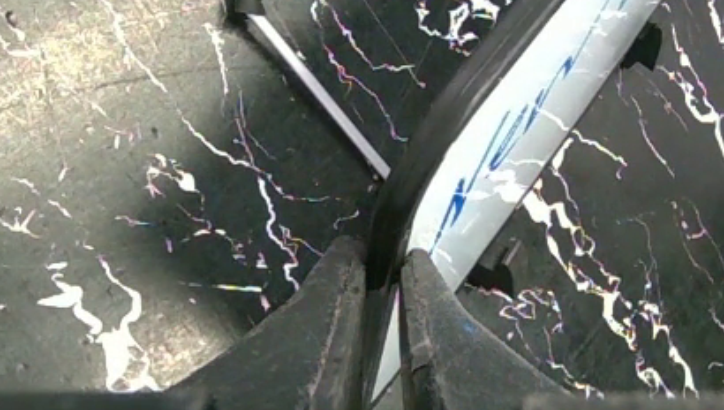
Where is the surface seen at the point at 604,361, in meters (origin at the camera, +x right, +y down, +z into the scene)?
(0.123, 0.079, 0.385)

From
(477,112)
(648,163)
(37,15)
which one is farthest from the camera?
(648,163)

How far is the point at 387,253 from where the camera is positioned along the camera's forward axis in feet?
0.405

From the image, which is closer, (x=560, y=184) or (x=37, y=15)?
(x=37, y=15)

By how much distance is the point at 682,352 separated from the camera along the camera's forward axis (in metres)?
0.414

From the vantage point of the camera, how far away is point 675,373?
411 mm

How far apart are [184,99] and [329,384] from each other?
0.712 ft

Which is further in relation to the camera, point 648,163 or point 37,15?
point 648,163

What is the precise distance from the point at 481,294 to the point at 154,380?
0.148 m

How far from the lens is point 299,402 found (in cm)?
7.6

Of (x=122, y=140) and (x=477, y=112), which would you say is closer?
(x=477, y=112)

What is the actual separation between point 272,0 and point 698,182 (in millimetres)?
268

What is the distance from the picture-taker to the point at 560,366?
0.370m

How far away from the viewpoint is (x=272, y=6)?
0.982ft

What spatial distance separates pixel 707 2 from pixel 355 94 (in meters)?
0.248

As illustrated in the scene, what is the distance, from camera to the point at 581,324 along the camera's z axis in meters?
0.377

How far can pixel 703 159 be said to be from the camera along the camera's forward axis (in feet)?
1.405

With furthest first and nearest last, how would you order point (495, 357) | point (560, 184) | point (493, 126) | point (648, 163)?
point (648, 163) → point (560, 184) → point (493, 126) → point (495, 357)

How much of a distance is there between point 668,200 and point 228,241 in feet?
0.823

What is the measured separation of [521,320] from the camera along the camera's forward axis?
358 mm

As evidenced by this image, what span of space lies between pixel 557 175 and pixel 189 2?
193mm

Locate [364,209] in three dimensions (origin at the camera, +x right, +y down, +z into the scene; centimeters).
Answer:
(0.2, 0.1, 31.7)

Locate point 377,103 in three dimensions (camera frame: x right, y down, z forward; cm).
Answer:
(0.7, -4.3, 32.2)
